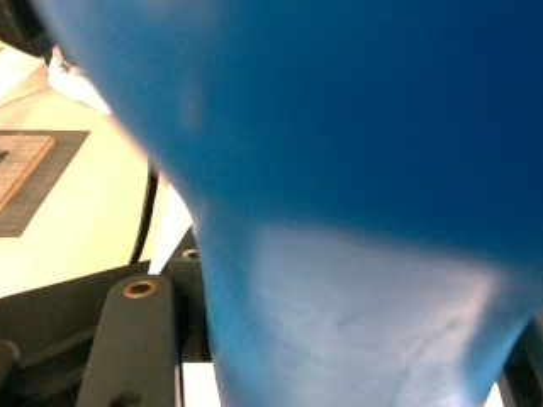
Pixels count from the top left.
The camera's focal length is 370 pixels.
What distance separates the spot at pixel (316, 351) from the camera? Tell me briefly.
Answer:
About 2.6 inches.
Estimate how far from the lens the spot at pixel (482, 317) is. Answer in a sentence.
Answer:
Its depth is about 2.2 inches.
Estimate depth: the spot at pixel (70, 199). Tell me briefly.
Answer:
Depth: 50.2 inches.
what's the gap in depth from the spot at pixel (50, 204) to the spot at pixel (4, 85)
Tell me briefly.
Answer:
Around 26.2 inches, I think.
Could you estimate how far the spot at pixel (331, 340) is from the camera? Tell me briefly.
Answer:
Somewhere near 2.5 inches.
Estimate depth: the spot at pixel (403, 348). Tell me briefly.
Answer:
About 2.4 inches.
